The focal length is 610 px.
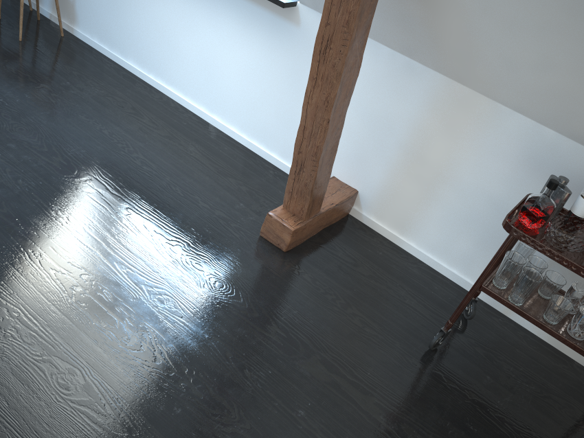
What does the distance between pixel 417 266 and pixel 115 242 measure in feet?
5.14

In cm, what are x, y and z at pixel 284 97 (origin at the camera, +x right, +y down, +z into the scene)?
(-5, -70, 351)

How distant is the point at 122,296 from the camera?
253 cm

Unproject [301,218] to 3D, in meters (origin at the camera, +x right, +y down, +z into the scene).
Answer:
(0.05, 0.00, 3.06)

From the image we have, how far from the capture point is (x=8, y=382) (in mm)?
2076

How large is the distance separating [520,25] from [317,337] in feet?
4.89

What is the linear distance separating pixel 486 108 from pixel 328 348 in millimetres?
1321

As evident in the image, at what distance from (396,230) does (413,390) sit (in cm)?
105

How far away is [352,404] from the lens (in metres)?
2.41

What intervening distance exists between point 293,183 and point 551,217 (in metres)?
1.16

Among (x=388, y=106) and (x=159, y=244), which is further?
(x=388, y=106)

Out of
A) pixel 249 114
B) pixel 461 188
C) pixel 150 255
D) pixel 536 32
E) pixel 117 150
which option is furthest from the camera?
pixel 249 114

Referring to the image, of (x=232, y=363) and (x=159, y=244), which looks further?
(x=159, y=244)

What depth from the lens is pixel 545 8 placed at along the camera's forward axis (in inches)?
84.8

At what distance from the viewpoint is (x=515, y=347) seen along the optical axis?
2950 millimetres

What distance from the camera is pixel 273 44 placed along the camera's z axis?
11.3ft

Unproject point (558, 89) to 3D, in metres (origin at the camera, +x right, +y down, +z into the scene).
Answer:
(1.07, -0.52, 2.46)

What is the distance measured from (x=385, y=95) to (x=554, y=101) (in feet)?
2.81

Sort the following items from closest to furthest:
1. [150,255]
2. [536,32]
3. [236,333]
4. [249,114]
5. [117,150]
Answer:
[536,32] < [236,333] < [150,255] < [117,150] < [249,114]

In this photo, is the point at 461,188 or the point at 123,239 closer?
the point at 123,239

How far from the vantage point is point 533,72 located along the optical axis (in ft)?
8.10

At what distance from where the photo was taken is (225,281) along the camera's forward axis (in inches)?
109

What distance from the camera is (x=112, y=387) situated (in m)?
2.17
